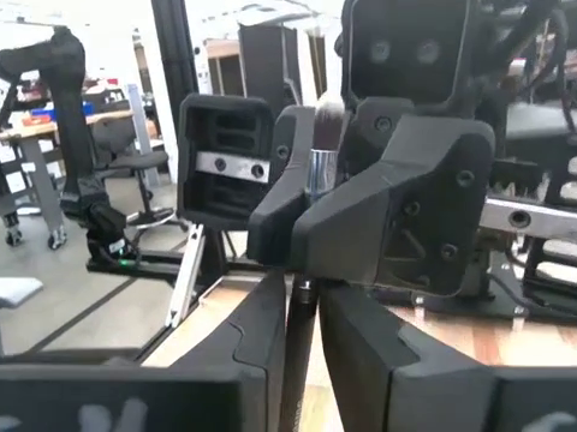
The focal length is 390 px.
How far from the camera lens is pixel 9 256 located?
121.18 inches

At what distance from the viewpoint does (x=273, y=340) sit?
0.222 feet

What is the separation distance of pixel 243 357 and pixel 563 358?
0.469 m

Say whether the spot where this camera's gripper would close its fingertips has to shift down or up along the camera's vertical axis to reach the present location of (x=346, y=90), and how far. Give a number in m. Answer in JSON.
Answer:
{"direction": "up", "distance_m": 0.072}

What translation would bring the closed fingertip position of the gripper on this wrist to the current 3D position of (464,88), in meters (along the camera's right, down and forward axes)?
(0.063, -0.068, 0.042)

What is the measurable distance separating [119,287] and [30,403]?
2.630 metres

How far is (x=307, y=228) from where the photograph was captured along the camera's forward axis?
0.103 metres

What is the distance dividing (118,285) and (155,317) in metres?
0.549

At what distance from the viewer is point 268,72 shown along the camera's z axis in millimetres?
3756

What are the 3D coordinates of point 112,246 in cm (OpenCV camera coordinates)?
(-32.3, 5.6, 69.4)

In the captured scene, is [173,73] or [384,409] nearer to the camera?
[384,409]

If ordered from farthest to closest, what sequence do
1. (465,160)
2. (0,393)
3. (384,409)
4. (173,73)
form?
(173,73) > (465,160) > (384,409) > (0,393)

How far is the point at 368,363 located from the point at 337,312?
18mm

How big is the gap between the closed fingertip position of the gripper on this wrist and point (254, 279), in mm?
504

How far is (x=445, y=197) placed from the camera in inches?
5.47

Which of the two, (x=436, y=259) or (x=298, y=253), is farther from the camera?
(x=436, y=259)

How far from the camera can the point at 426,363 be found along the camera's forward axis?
0.060 meters

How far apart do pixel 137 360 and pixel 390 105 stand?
1.436 feet

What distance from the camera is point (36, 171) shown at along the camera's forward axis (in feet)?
9.937

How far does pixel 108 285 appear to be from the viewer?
96.60 inches

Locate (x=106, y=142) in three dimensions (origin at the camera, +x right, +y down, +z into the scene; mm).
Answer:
(-1604, -650, 3334)

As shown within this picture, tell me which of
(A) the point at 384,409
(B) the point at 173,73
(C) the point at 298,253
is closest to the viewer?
(A) the point at 384,409

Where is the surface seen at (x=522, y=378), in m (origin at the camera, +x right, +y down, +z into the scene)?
(0.021, 0.015, 0.037)

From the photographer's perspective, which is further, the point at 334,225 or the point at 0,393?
the point at 334,225

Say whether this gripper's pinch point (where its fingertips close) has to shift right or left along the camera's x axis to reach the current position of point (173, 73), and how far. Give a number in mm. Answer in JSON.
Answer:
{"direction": "left", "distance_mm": 156}

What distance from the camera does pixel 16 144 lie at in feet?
10.066

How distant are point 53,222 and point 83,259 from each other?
0.551 meters
